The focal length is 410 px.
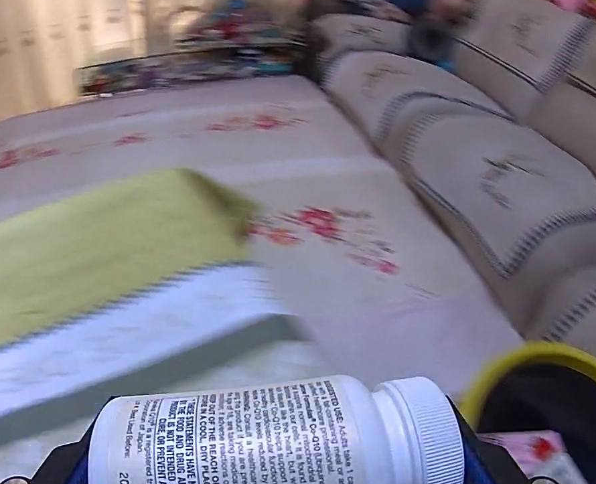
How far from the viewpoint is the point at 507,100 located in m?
1.488

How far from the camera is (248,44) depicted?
2.170 metres

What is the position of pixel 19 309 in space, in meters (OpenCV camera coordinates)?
(-0.181, 0.038, 0.220)

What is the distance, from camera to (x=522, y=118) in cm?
142.9

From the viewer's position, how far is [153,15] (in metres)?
2.186

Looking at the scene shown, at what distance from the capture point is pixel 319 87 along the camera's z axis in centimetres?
208.9

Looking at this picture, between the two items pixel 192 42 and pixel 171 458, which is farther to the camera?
pixel 192 42

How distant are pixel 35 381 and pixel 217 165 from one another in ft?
4.166

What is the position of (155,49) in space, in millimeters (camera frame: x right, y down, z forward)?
(-866, -1244, 2299)

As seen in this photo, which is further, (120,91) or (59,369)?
(120,91)

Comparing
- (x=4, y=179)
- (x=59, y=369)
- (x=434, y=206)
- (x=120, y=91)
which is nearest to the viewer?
(x=59, y=369)

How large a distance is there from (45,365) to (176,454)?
178 millimetres

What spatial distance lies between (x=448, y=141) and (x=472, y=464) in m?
1.181

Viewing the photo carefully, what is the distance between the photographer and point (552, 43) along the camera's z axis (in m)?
1.273

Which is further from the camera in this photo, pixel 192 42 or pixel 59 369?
pixel 192 42

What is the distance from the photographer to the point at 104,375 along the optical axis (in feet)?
0.651

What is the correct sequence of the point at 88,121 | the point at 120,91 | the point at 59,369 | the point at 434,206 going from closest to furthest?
the point at 59,369 < the point at 434,206 < the point at 88,121 < the point at 120,91

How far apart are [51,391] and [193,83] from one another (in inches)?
86.29

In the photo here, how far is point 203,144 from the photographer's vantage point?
152.7 cm

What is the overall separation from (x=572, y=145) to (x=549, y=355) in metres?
1.256

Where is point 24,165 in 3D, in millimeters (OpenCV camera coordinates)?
(-1132, -362, 1437)

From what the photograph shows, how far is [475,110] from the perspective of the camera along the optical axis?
1300 mm

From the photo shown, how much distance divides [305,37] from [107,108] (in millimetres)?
1144
